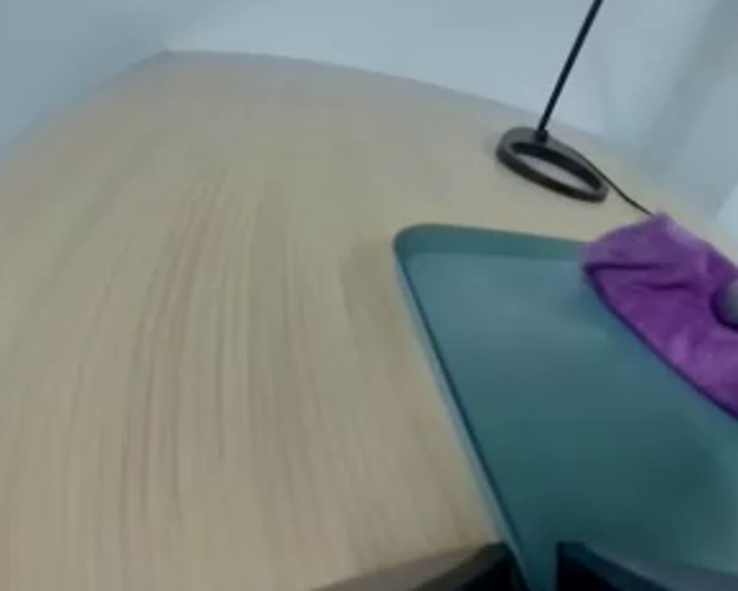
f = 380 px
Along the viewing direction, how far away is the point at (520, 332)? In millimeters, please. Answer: Along the camera's viewing axis, the point at (520, 332) is 172 mm out.
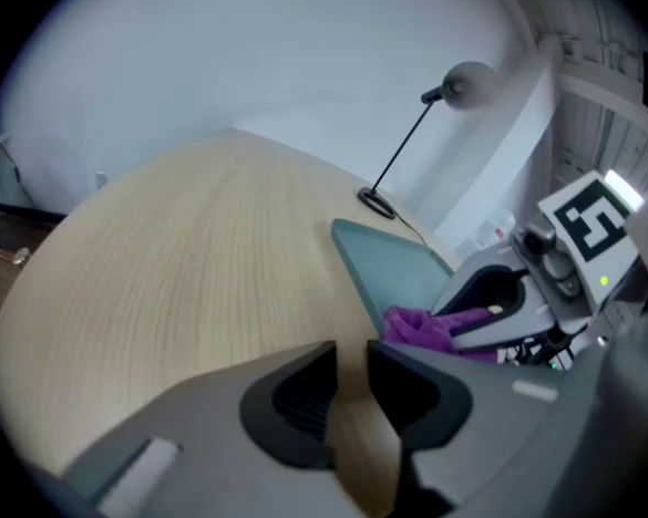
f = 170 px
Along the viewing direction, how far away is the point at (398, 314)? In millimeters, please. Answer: Along the camera's viewing axis, the point at (398, 314) is 126 mm out.
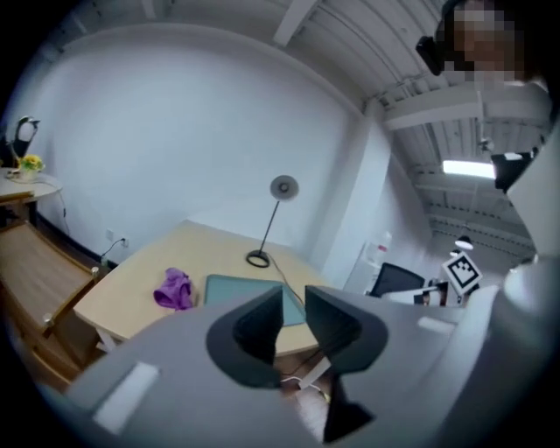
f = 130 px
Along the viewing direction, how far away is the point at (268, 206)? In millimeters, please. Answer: Along the camera's viewing axis, the point at (268, 206) is 1055 mm out.
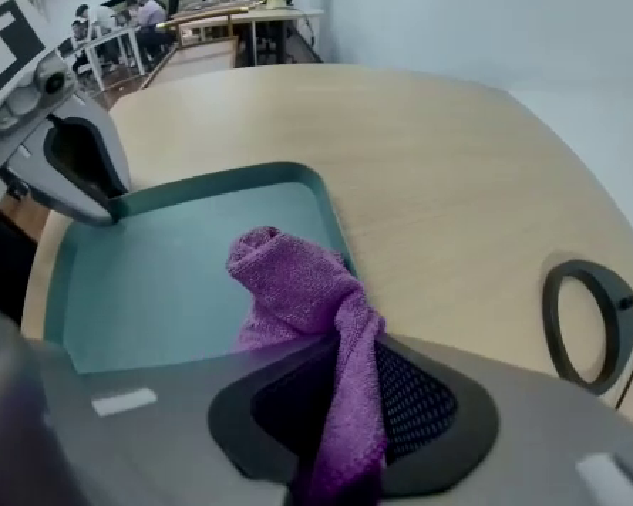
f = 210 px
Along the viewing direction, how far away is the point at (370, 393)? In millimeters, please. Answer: Along the camera's viewing axis, the point at (370, 393) is 98 mm out.
